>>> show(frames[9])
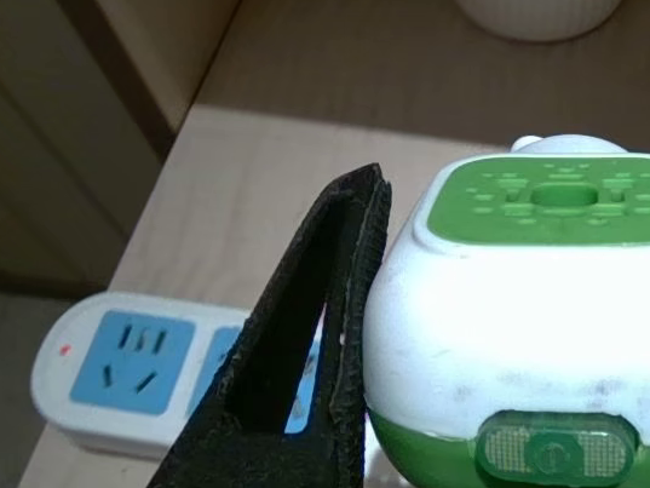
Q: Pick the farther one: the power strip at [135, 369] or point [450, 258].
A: The power strip at [135, 369].
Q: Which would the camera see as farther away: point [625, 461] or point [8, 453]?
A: Point [8, 453].
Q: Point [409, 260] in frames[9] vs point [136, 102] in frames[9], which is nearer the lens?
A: Point [409, 260] in frames[9].
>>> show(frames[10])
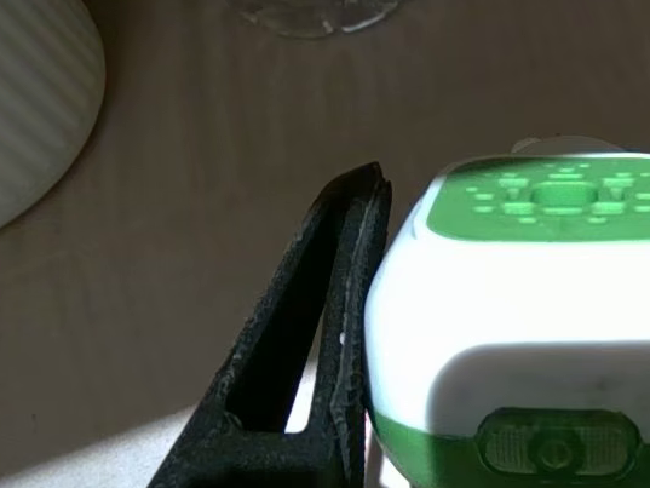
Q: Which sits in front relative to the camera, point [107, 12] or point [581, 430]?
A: Point [581, 430].
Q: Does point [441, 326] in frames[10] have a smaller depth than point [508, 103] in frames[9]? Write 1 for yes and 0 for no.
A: 1
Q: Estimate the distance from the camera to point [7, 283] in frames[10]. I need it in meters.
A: Roughly 0.218m.
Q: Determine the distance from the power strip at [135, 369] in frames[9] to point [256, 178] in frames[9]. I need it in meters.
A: Roughly 0.108m.
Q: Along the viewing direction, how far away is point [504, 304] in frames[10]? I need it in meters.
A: Roughly 0.076m.
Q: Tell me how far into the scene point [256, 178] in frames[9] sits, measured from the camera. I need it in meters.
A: Roughly 0.367m.
